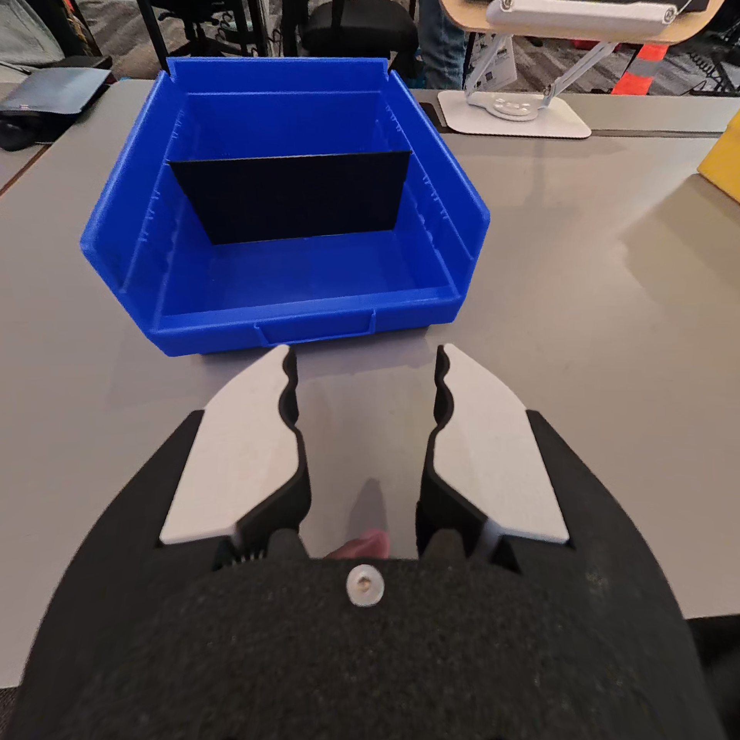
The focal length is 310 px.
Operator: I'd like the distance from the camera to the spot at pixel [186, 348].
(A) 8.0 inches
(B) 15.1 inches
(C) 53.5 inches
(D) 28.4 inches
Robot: A
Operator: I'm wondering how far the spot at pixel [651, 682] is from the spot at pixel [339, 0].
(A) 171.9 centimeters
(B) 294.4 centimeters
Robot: A
